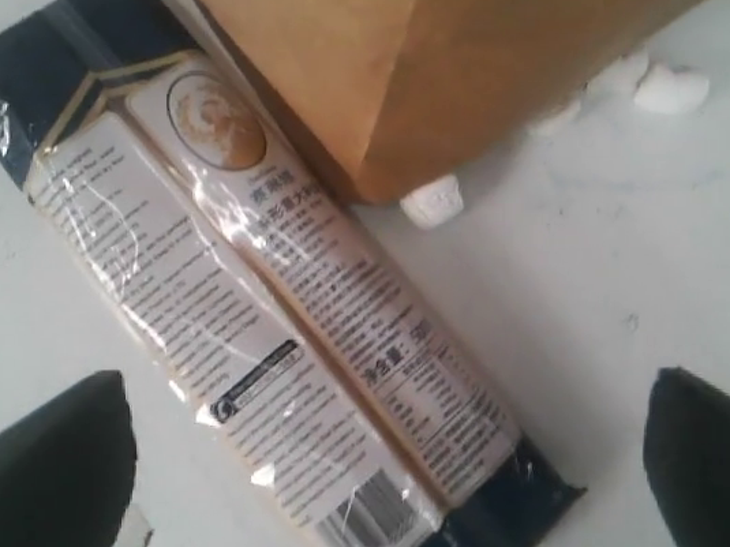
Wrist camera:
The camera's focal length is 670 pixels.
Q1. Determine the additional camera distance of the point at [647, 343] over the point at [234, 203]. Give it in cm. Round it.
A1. 4cm

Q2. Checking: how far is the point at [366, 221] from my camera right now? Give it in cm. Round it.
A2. 29cm

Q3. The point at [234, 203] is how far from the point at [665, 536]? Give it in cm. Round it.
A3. 22cm

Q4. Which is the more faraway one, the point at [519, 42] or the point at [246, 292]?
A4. the point at [246, 292]

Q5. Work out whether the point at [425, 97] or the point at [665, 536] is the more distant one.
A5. the point at [665, 536]

